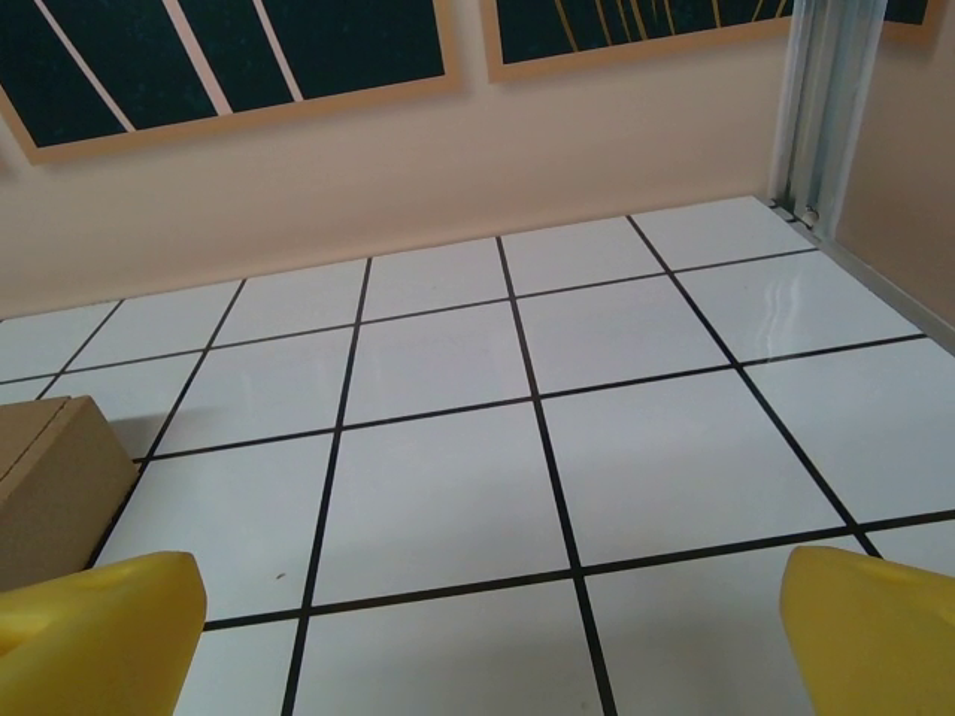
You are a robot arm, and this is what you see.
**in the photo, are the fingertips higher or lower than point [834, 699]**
higher

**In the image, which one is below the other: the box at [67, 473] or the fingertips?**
the fingertips

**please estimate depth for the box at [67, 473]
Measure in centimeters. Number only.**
24.3

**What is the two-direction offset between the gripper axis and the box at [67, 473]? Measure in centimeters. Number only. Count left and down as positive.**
+17.3, +7.7

